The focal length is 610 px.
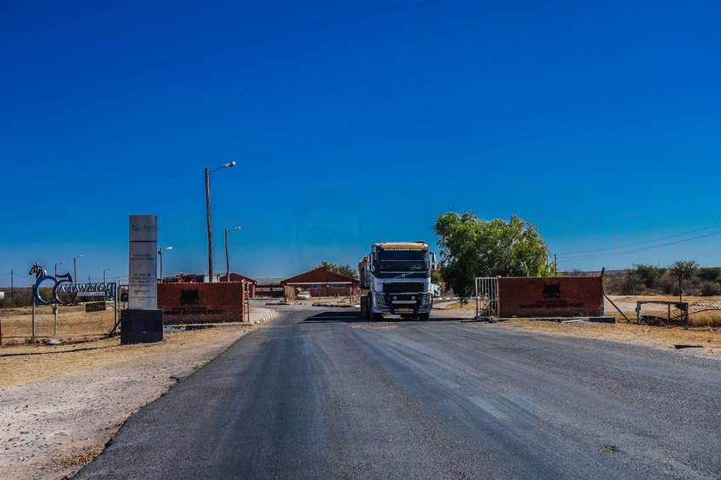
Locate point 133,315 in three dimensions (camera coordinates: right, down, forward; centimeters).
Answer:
(-766, 256, 2068)

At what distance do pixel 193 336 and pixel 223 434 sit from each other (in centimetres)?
1818

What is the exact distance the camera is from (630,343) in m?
16.6

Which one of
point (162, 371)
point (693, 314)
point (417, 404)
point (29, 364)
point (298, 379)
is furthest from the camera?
point (693, 314)

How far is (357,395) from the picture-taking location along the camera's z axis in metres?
8.90

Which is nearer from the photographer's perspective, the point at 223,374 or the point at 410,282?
the point at 223,374

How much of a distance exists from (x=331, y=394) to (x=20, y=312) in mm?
50515

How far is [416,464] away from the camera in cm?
550

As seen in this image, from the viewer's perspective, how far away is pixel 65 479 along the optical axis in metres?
5.60

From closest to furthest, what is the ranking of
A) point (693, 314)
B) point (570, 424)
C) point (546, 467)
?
1. point (546, 467)
2. point (570, 424)
3. point (693, 314)

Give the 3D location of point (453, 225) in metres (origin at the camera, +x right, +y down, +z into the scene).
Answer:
(7.19, -1.12, 46.72)

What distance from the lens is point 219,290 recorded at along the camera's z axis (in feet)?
99.1

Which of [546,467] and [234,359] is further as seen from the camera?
[234,359]

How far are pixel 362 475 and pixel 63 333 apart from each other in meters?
25.6

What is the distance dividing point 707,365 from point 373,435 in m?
8.07

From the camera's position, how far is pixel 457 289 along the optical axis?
4630 cm

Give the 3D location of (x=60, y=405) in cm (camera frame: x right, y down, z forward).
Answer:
(-461, 256, 945)

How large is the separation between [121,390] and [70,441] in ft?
12.1

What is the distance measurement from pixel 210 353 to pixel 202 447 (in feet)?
35.3

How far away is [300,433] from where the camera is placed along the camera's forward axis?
6.74 metres

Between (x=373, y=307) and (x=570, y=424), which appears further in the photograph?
(x=373, y=307)

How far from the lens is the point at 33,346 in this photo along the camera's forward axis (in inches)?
849

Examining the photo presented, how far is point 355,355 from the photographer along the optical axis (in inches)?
561
